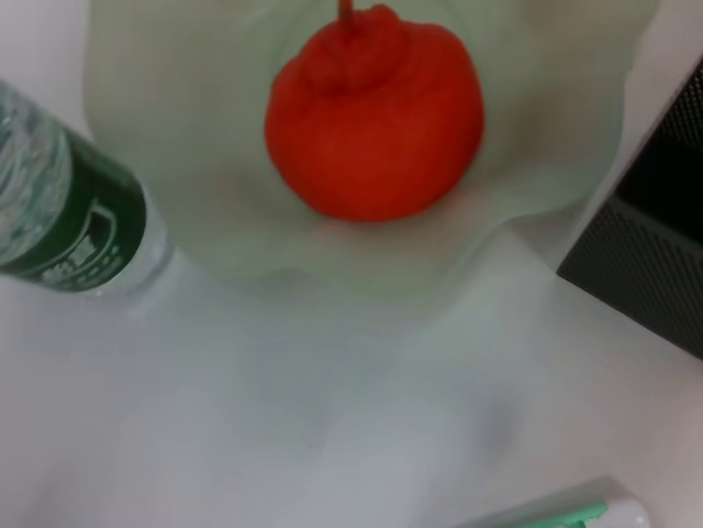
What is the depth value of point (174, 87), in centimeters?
About 28.6 centimeters from the camera.
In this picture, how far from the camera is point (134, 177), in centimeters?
Estimated at 26.0 centimeters.
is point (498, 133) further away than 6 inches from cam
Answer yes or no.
Yes.
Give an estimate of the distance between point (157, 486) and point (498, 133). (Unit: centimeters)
Somewhere around 20.5 centimeters.
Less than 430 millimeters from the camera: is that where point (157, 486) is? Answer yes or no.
Yes.
